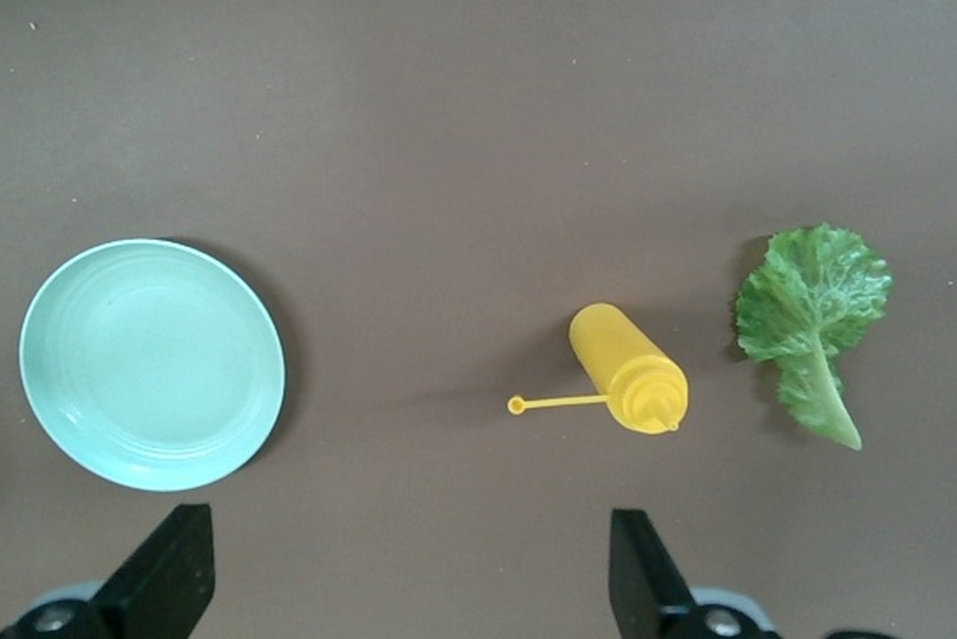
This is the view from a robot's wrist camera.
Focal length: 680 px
Question: Please tell me the depth of the lettuce leaf as seen from the camera. Use a full sentence.
Answer: The range from the camera to the lettuce leaf is 507 millimeters.

Question: closest to cam between the yellow squeeze bottle and the mint-green plate? Use a full sentence.
Answer: Of the yellow squeeze bottle and the mint-green plate, the lower depth value goes to the yellow squeeze bottle.

Question: Not the length, the width: how wide is the mint-green plate? Tell me briefly.
Answer: The mint-green plate has a width of 198 millimeters.

